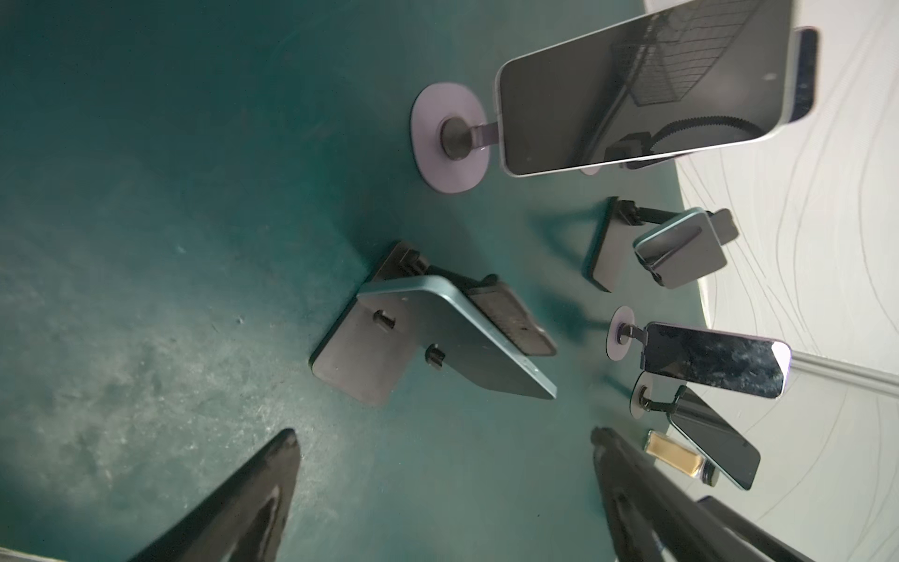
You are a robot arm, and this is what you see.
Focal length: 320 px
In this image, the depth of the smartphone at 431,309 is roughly 168 millimetres.
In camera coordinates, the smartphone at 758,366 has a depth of 384 millimetres.
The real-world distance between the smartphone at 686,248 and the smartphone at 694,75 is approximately 251 millimetres.
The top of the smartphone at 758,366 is 173 millimetres above the table.
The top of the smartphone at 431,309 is 112 millimetres above the table.
